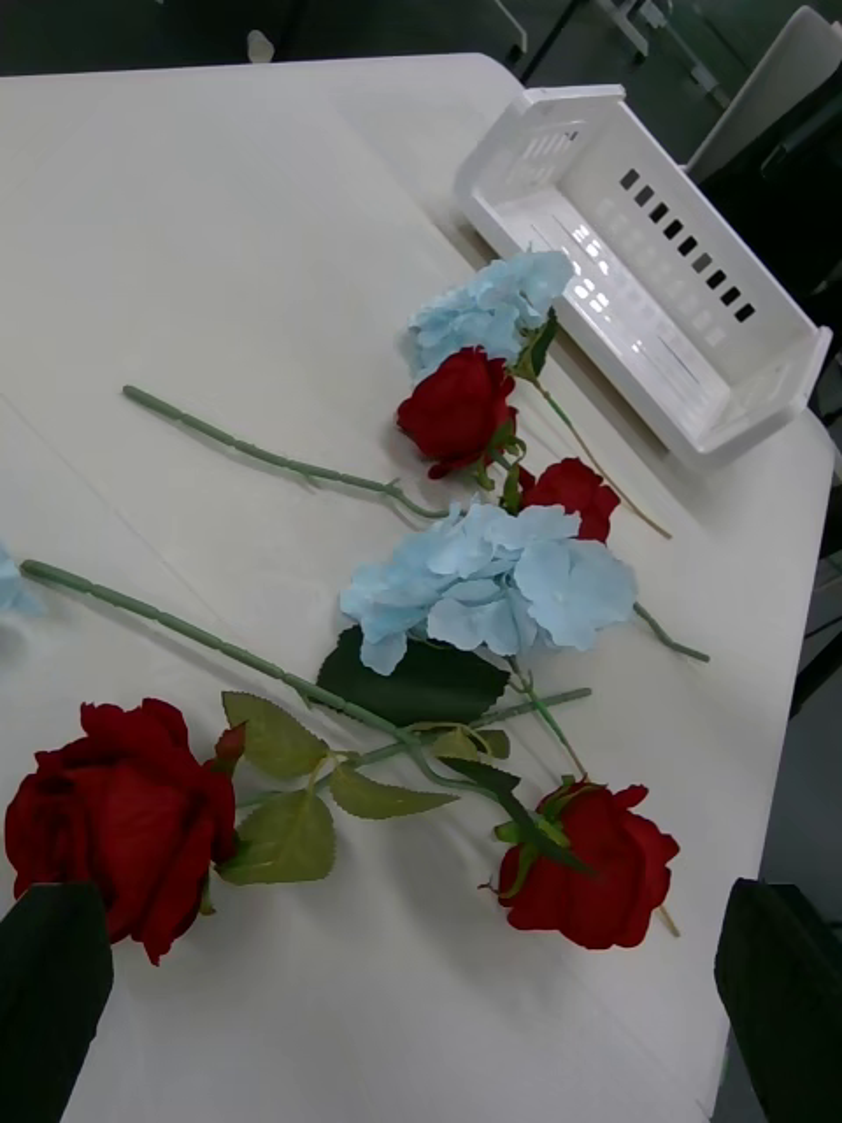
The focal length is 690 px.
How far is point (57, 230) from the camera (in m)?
0.398
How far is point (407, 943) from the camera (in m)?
0.320
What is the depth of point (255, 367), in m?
0.433
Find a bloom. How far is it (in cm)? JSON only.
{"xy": [135, 809], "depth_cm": 22.3}
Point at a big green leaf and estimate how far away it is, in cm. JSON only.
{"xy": [276, 743], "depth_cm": 30.1}
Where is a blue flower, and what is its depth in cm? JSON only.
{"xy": [483, 574], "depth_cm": 34.2}
